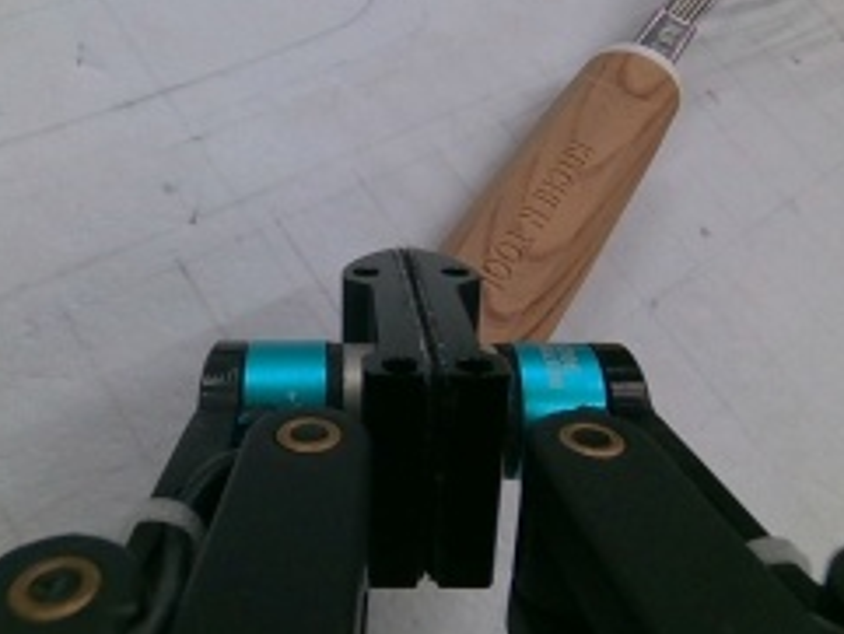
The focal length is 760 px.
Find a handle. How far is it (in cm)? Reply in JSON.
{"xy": [537, 225], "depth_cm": 12.5}
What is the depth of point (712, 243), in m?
0.165
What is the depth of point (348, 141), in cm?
14.6
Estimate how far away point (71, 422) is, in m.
0.107
